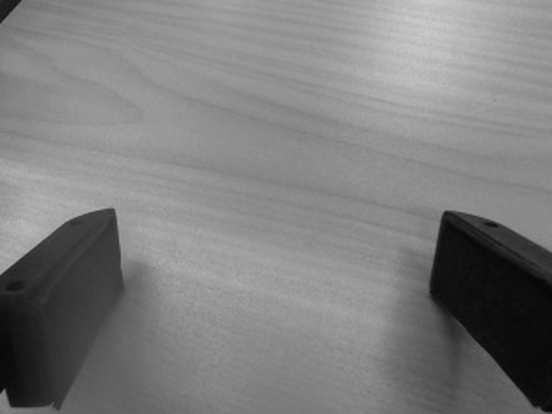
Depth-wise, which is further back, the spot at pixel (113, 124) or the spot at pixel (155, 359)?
The spot at pixel (113, 124).
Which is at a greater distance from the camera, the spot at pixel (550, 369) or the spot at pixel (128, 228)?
The spot at pixel (128, 228).
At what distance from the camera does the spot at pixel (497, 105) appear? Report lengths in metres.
0.142 m.
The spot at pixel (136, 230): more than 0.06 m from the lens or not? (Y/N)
Y.
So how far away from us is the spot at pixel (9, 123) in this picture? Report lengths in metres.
0.122 m.
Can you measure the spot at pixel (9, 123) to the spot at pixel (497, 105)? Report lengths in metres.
0.173 m.
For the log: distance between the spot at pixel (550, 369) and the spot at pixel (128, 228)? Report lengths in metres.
0.100 m.
